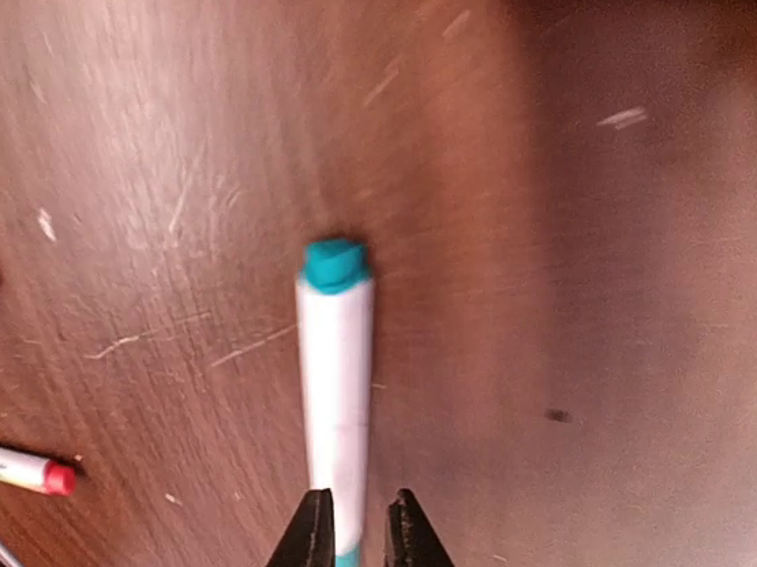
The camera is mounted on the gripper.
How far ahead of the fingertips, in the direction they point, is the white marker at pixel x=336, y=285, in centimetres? ~1.7 cm
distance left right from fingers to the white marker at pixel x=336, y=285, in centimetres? Left by 0.5 cm
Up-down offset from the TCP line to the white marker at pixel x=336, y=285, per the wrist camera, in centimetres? Up by 4.7 cm
